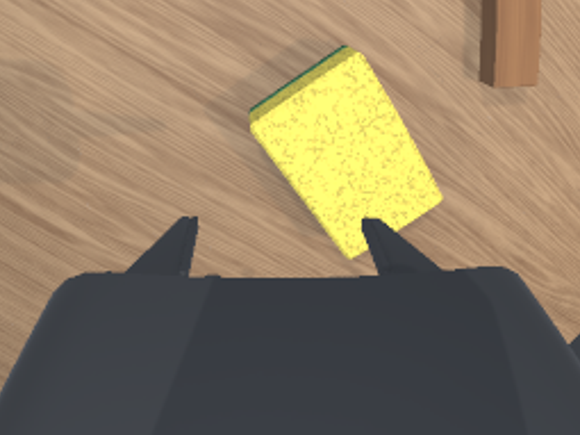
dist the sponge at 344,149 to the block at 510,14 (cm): 11.3
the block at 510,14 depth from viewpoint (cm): 18.0
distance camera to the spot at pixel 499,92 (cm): 21.9
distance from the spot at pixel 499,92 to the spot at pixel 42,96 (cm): 25.6
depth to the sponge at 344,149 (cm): 19.5
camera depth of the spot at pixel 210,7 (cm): 18.0
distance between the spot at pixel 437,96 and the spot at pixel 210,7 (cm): 12.9
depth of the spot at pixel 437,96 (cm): 21.6
